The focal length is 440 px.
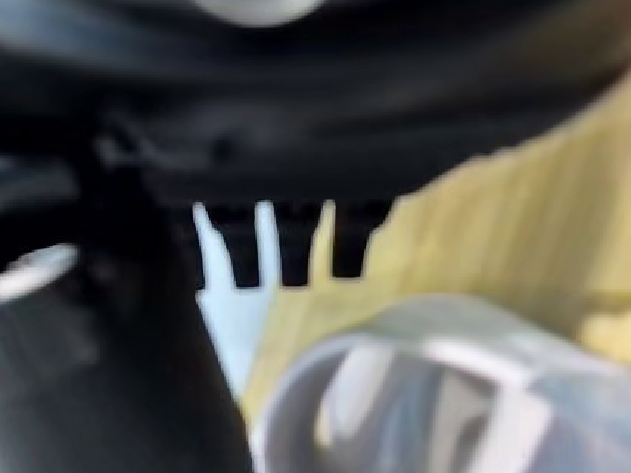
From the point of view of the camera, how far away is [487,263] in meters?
0.190

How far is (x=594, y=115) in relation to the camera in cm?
16.5

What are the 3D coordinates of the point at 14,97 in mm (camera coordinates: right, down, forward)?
(-32, -15, 47)

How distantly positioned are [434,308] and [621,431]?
0.074 m

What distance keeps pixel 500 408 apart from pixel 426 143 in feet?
0.422

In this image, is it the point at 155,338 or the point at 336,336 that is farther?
the point at 336,336

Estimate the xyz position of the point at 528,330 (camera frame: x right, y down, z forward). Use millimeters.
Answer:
(64, 29, 136)

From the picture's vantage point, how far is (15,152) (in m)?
0.052

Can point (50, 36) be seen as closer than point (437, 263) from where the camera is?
Yes

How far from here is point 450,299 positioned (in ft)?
0.590

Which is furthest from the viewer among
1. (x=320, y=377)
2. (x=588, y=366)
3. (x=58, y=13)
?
(x=320, y=377)

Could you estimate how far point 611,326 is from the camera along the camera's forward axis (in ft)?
0.431

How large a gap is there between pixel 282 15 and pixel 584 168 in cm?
15.1

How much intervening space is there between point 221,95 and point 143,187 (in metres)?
0.021

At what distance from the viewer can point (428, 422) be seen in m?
0.172

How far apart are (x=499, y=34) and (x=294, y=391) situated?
0.418 ft

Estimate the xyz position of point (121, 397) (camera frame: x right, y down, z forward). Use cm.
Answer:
(-2.1, 1.8, 4.6)

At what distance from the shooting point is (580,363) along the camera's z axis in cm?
11.9

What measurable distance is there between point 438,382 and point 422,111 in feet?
0.488

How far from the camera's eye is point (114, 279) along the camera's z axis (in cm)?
4.8

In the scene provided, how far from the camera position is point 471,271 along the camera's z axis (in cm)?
19.7

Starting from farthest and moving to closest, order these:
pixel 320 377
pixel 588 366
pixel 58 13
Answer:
pixel 320 377 > pixel 588 366 > pixel 58 13

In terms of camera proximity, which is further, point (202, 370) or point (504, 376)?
point (504, 376)
